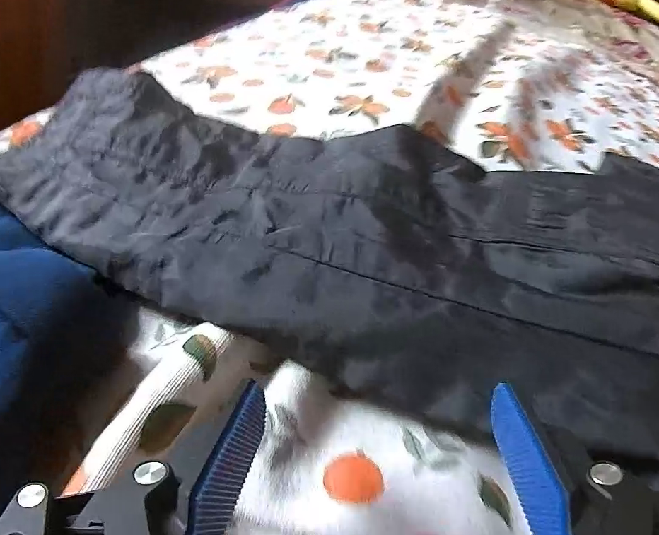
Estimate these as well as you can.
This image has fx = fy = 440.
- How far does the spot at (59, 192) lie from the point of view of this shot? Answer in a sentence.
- The distance between the lens and the spot at (59, 192) is 220 mm.
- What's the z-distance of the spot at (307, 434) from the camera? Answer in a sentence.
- Along the camera's viewing axis, the spot at (307, 434) is 156 mm out.
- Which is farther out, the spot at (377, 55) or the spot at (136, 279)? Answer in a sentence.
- As for the spot at (377, 55) and the spot at (136, 279), the farther away is the spot at (377, 55).
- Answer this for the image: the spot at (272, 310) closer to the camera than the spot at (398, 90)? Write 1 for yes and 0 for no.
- 1
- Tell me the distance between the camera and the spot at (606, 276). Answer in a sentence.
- The camera sees the spot at (606, 276) at a depth of 187 mm.
